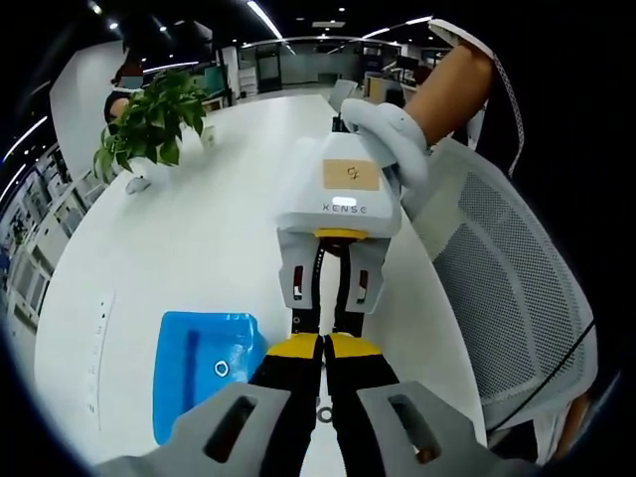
**I'm trying to figure out if point 240,253 or point 223,156 is closer to the camera. Which?**
point 240,253

**Which sits closer to the camera, point 289,105 or point 377,183, in this frame?**
point 377,183

**What's the depth to point 421,357?**
about 19.8 centimeters

**At what distance from the camera does point 286,334 appear?**
about 22.6 centimeters

